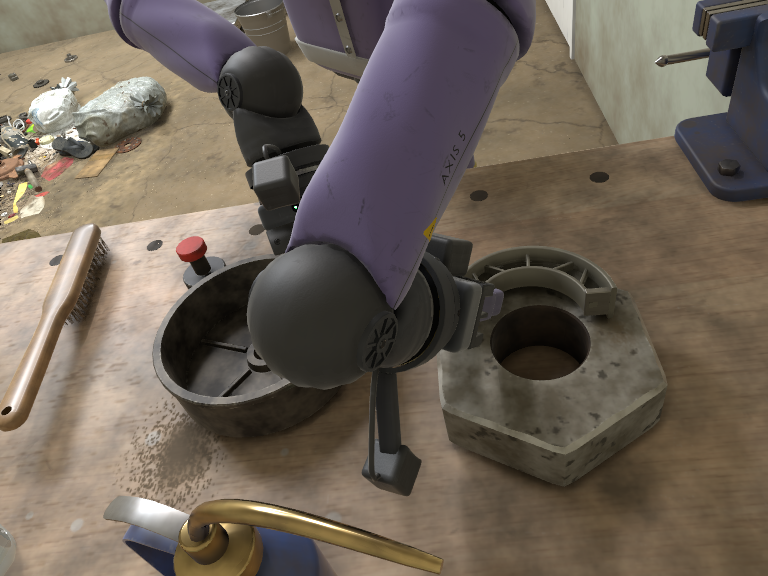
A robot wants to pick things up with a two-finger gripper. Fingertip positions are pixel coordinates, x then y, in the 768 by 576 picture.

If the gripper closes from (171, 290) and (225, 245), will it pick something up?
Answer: Yes

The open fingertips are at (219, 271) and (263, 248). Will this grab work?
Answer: No

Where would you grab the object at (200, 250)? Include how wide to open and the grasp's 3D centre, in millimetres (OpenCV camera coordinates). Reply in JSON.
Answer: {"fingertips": [[179, 280], [225, 257]], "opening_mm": 49, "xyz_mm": [-180, -19, 587]}

